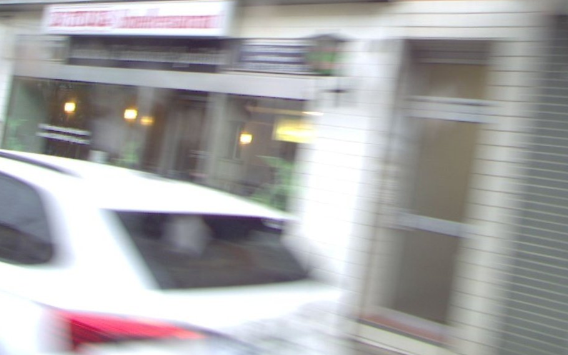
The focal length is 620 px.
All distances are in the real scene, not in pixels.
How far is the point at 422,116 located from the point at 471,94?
2.20ft

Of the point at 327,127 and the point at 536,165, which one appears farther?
the point at 327,127

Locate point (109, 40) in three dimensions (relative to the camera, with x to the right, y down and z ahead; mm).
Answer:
(-2329, -1767, 8461)

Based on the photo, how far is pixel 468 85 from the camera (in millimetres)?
5730

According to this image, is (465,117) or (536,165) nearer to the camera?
(536,165)

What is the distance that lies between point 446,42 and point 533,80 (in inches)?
42.1

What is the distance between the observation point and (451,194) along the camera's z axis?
18.7 feet

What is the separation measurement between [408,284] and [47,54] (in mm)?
6416

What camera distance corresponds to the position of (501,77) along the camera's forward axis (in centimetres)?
506

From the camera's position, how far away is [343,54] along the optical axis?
5698 mm

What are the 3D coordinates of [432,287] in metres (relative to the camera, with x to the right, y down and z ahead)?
(1.38, 0.98, 5.66)

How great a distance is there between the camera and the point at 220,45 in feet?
23.7

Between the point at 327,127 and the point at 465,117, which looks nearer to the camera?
the point at 465,117

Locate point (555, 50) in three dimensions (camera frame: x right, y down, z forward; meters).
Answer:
(2.20, -0.99, 4.87)

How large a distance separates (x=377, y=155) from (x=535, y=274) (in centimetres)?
170

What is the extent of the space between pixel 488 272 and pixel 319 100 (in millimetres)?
2363

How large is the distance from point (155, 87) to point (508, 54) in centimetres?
463

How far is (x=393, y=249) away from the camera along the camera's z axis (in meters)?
5.99

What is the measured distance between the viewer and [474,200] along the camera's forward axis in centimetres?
548

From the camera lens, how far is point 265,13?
6.81 meters

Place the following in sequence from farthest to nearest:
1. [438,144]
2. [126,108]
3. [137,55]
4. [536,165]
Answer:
[126,108], [137,55], [438,144], [536,165]

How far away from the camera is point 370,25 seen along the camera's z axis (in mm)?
5994

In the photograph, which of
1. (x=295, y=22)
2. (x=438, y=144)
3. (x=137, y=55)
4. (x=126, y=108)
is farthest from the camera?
(x=126, y=108)
